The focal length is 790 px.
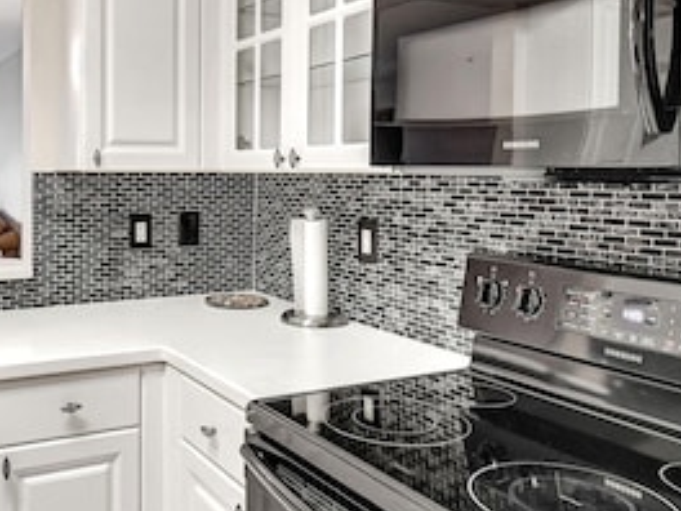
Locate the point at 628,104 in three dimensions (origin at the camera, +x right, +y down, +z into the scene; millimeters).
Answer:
(364, -201, 1122)

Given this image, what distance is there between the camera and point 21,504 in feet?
5.53

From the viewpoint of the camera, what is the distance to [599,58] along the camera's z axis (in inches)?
45.7

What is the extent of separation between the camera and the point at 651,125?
1085 mm

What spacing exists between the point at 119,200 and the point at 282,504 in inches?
52.9

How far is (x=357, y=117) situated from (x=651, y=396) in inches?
29.7

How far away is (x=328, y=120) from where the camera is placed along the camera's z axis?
180cm

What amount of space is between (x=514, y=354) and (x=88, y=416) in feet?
3.03

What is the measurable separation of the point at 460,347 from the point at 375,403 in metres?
0.47

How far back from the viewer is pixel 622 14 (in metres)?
1.12

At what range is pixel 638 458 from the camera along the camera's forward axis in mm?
1294

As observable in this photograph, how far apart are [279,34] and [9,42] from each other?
14.7 feet

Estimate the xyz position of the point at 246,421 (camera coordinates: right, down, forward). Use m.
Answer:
(-0.19, 0.31, 1.51)

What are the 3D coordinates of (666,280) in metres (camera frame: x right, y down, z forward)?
(0.51, 0.03, 1.43)

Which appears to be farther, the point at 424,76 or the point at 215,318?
the point at 215,318

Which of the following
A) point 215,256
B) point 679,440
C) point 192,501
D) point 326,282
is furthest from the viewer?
point 215,256

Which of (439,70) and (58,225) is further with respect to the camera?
(58,225)

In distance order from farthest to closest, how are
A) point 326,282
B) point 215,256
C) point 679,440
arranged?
point 215,256, point 326,282, point 679,440

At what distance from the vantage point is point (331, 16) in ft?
5.83

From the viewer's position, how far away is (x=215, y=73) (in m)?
2.23

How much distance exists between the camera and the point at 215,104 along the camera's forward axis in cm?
223

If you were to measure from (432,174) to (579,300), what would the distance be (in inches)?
21.8

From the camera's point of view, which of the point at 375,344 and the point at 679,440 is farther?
the point at 375,344
